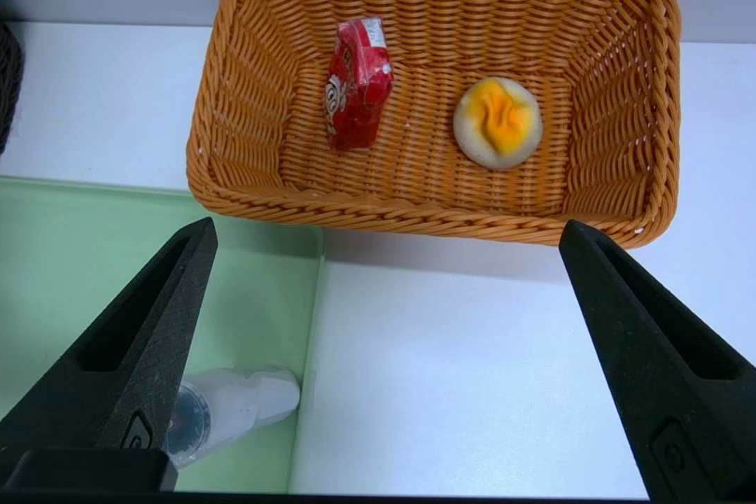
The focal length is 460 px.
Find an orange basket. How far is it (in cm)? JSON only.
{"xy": [246, 141], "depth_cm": 33.6}
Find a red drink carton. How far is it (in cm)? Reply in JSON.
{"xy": [356, 83], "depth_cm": 27.3}
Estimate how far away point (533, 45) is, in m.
0.340
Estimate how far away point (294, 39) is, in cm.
36.7
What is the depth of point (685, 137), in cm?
35.0
